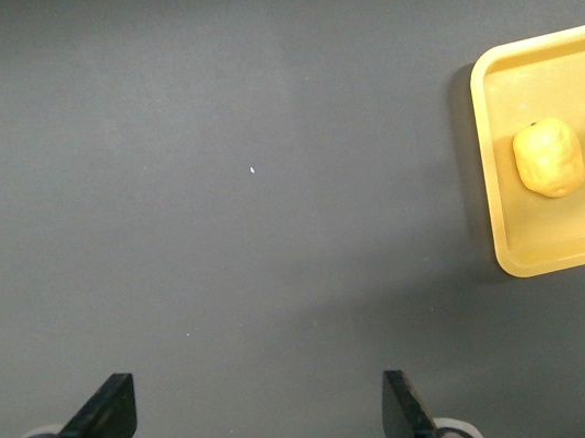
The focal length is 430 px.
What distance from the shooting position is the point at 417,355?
0.540 m

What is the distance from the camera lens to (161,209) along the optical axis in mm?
506

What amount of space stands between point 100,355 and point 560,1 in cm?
69.1

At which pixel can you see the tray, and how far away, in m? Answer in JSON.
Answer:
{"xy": [558, 228], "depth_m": 0.524}

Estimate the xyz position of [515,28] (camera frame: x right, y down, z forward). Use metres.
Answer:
(0.254, -0.216, 0.492)

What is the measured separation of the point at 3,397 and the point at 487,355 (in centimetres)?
63.1

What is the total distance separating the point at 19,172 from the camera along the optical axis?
1.625 ft

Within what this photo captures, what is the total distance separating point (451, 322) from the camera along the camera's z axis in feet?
1.758

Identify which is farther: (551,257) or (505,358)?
(505,358)

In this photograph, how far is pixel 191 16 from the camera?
1.576 feet

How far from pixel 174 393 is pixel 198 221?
230 mm

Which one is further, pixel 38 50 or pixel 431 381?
pixel 431 381

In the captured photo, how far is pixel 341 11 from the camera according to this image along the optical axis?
48.5 centimetres

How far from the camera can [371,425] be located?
552mm

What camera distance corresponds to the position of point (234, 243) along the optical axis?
1.686 feet

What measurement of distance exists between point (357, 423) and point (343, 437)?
0.088 feet

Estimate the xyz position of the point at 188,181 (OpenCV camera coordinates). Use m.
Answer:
(-0.123, -0.044, 0.503)
